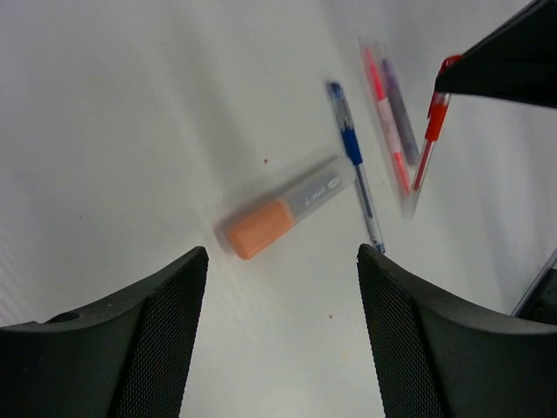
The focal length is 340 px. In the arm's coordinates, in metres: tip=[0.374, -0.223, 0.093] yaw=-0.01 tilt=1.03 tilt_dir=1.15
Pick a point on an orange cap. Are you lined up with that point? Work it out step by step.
Orange cap: at (250, 235)
Spot straight below the gripper: (209, 242)
Offset right in the image ≈ 0.021 m
Offset up in the image ≈ 0.004 m
Image right, in the arm's axes = (cos(yaw), sin(yaw)) = (cos(-0.01), sin(-0.01)) = (1.000, -0.010)
Image up, in the arm's axes = (-sin(yaw), cos(yaw)) = (0.010, 1.000)
Move = offset right × image right + offset up × image up = 0.021 × (1.000, -0.010) + 0.004 × (0.010, 1.000) = (0.021, 0.004) m
New position = tip + move = (0.374, -0.223) + (0.021, 0.004) = (0.395, -0.219) m
Length of the move = √(0.021² + 0.004²) = 0.021 m
Lined up (within 0.02 m)? 0.021 ≥ 0.02, so no
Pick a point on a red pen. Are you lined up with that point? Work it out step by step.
Red pen: at (439, 99)
Spot straight below the gripper: (209, 242)
Offset right in the image ≈ 0.159 m
Offset up in the image ≈ 0.105 m
Image right, in the arm's axes = (cos(yaw), sin(yaw)) = (cos(-0.01), sin(-0.01)) = (1.000, -0.010)
Image up, in the arm's axes = (-sin(yaw), cos(yaw)) = (0.010, 1.000)
Move = offset right × image right + offset up × image up = 0.159 × (1.000, -0.010) + 0.105 × (0.010, 1.000) = (0.160, 0.103) m
New position = tip + move = (0.374, -0.223) + (0.160, 0.103) = (0.534, -0.120) m
Length of the move = √(0.160² + 0.103²) = 0.190 m
Lined up (within 0.02 m)? 0.190 ≥ 0.02, so no
